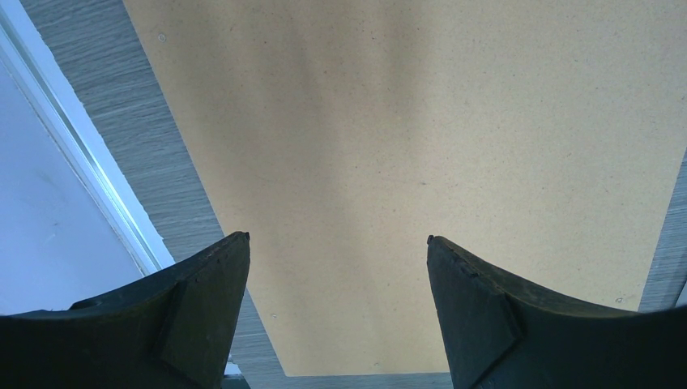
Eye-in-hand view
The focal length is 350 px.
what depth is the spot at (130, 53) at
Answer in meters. about 0.210 meters
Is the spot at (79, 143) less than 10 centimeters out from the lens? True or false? false
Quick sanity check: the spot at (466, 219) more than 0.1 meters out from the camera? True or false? true
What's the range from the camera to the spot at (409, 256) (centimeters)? about 26.4 centimeters
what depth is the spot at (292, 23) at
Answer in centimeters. about 19.1 centimeters
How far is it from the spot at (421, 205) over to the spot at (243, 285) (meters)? about 0.140 meters
